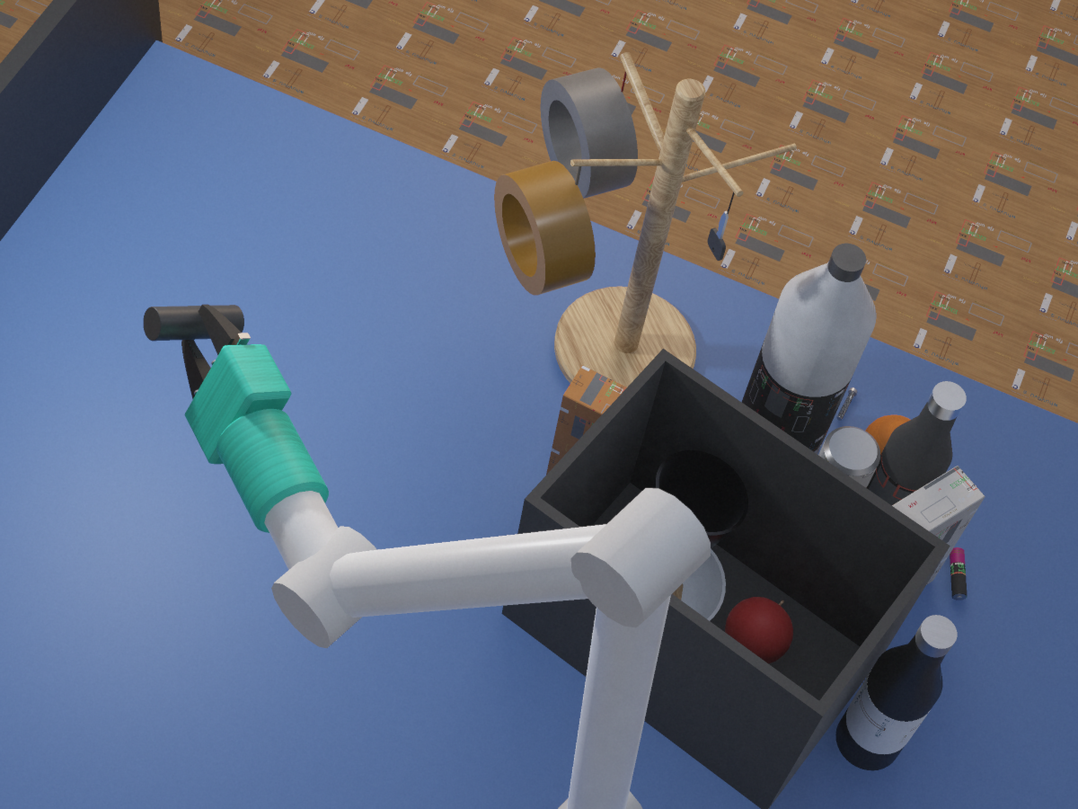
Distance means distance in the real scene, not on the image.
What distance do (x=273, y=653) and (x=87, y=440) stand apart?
28.6 cm

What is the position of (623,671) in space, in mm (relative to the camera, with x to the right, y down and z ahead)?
(57, 178, 1262)

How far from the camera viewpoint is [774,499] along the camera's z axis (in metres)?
1.697

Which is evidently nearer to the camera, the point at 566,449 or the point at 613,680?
the point at 613,680

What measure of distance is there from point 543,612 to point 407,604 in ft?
1.379

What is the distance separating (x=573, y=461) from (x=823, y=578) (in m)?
0.292

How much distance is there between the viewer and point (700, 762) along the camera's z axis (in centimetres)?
169.9

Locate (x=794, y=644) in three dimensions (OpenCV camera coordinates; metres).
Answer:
(0.239, 0.225, 1.768)

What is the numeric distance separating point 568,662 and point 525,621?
5.4 cm

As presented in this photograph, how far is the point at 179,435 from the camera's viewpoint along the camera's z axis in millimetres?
1822

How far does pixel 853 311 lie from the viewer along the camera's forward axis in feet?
5.427

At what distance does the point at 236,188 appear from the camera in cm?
198.6

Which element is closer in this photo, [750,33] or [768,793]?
[768,793]

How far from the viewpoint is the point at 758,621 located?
1709 mm

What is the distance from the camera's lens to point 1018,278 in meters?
3.024

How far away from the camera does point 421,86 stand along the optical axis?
310.7 centimetres

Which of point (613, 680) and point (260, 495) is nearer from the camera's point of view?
point (613, 680)
